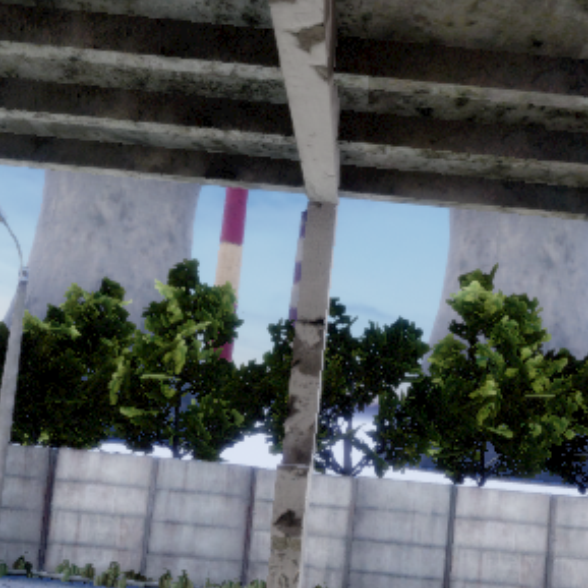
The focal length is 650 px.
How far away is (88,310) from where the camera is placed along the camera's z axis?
36552mm

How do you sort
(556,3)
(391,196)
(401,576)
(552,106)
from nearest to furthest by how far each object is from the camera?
(556,3) → (552,106) → (391,196) → (401,576)

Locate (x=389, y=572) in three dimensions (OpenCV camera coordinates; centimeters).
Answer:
(290, 839, 1845)

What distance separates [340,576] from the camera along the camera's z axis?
18512 millimetres

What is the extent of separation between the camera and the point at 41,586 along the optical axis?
59.3 feet

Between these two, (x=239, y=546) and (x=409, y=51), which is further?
(x=239, y=546)

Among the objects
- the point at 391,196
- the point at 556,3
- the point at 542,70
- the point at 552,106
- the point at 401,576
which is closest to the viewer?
the point at 556,3

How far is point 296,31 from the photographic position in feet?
13.4

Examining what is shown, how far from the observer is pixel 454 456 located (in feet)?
73.3

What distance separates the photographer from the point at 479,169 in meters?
6.70

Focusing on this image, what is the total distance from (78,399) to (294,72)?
64.3ft

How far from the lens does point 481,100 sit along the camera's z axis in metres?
5.56

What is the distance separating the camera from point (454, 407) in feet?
67.7

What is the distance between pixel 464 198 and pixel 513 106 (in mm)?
1390

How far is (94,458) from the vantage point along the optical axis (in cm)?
1995

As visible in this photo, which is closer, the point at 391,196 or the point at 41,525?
the point at 391,196

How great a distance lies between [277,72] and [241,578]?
675 inches

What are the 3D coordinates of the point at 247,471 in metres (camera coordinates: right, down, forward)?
(-1.34, 5.44, 19.46)

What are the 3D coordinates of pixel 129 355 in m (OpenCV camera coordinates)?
(-8.65, 3.50, 35.96)

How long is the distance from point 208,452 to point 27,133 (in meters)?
16.7

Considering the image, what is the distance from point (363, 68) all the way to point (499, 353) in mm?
19530

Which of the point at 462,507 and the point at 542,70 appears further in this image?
the point at 462,507

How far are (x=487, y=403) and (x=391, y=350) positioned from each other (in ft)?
12.5
